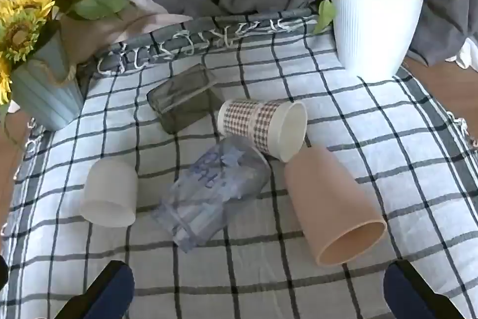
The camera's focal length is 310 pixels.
Is it untrue that the white cup seen at (112,181) is not right of the pink cup seen at (340,219)?

no

Which has fewer pixel columns between it and the image's right edge: the pink cup seen at (340,219) or the white cup seen at (112,181)?

the pink cup

